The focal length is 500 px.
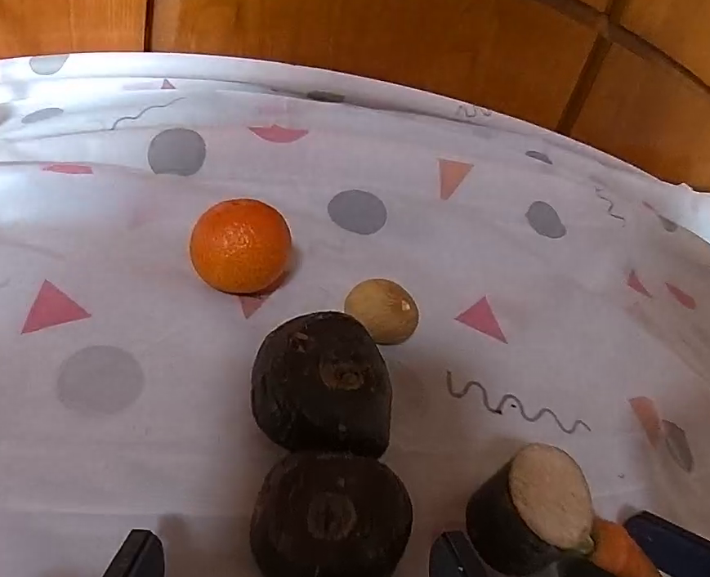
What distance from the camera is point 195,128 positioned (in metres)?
0.260

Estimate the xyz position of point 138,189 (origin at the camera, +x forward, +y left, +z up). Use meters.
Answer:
(0.231, 0.105, 0.054)

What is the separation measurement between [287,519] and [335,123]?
288 mm

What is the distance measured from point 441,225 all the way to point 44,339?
0.211 m

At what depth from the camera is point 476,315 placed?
233 millimetres

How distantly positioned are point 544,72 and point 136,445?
18.52 inches

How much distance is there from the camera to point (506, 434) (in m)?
0.182

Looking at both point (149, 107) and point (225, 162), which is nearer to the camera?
point (225, 162)

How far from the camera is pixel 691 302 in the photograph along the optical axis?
35.3 centimetres

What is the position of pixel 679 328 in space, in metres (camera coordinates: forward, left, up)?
(0.307, -0.234, -0.014)

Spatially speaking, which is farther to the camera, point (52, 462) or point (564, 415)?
point (564, 415)

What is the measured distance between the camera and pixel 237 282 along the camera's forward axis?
0.186 metres

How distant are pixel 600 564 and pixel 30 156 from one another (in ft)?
1.045

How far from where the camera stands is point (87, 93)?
0.317 meters

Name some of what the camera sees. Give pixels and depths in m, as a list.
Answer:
- carrot (626, 556): 0.134 m
- small brown fruit (381, 310): 0.188 m

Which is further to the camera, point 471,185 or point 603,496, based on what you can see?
point 471,185

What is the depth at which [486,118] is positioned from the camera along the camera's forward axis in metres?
0.431

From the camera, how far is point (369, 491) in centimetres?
12.1
